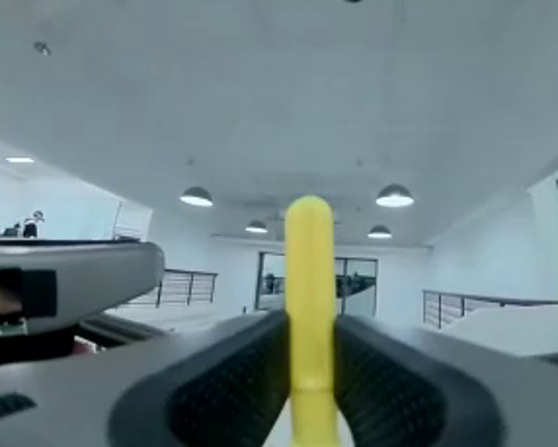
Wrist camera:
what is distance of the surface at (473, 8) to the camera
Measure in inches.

68 in

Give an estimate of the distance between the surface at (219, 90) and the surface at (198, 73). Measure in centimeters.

35 cm

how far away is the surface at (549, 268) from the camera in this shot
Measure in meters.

2.31 m

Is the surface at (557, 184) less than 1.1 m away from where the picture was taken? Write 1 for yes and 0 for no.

0

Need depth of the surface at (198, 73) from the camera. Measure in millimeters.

3073 mm

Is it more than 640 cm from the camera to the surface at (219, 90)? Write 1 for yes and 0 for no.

0

